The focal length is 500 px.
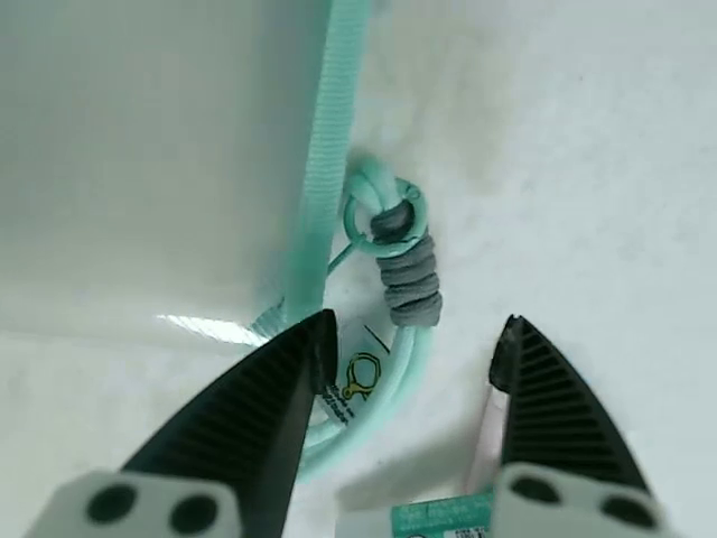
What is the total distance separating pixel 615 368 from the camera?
0.610ft

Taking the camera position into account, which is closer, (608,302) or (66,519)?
(66,519)

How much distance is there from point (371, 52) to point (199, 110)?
4.9cm

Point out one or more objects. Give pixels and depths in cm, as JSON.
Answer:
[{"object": "grey knot", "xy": [406, 275], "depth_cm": 14.8}]

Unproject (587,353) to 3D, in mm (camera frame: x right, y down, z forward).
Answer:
(78, 30, 182)

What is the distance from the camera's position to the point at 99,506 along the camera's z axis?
7.0cm

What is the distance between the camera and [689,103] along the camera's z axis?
163 millimetres

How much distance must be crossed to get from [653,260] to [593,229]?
2.8 centimetres

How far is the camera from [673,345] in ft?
0.618

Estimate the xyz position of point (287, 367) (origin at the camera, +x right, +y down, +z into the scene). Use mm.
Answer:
(-18, 22, 113)

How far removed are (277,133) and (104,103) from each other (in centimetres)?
4.4

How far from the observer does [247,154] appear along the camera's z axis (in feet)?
0.465

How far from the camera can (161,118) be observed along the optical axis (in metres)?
0.135

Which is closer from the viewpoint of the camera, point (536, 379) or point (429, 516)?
point (536, 379)

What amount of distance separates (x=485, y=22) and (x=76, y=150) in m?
0.118

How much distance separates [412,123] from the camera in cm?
14.8

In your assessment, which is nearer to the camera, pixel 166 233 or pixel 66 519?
pixel 66 519

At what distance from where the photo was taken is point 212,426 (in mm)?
94
